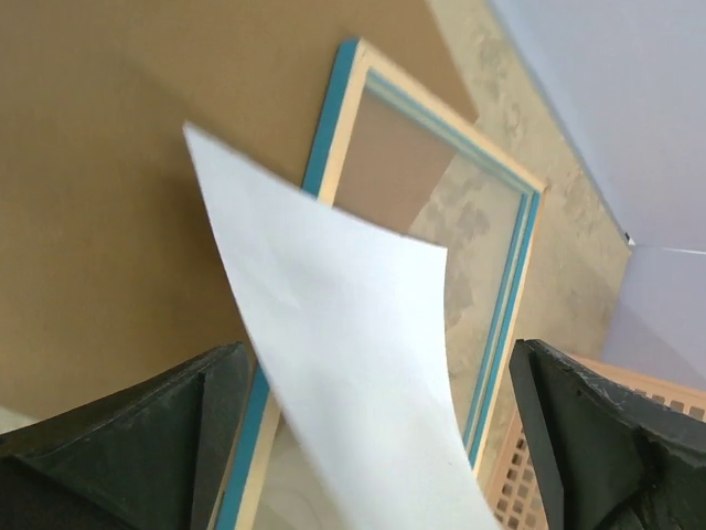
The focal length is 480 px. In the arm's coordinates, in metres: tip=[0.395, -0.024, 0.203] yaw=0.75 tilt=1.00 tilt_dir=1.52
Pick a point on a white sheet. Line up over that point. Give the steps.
White sheet: pixel (335, 282)
Going straight down, the gripper lands at: (145, 268)
Error right in the picture ≈ 0.122 m
Error up in the picture ≈ -0.025 m
Picture right, in the arm's axes = (cos(yaw), sin(yaw)) = (cos(0.75), sin(0.75)) = (0.732, 0.682)
Picture up, in the arm's axes = (-sin(yaw), cos(yaw)) = (-0.682, 0.732)
Move = error right × picture right + error up × picture up = 0.122 × (0.732, 0.682) + (-0.025) × (-0.682, 0.732) = (0.106, 0.065) m
Goal = tip + move = (0.395, -0.024) + (0.106, 0.065) = (0.501, 0.041) m
Distance to move = √(0.106² + 0.065²) = 0.124 m
Lined up before moving (within 0.02 m)? 0.124 ≥ 0.02, so no
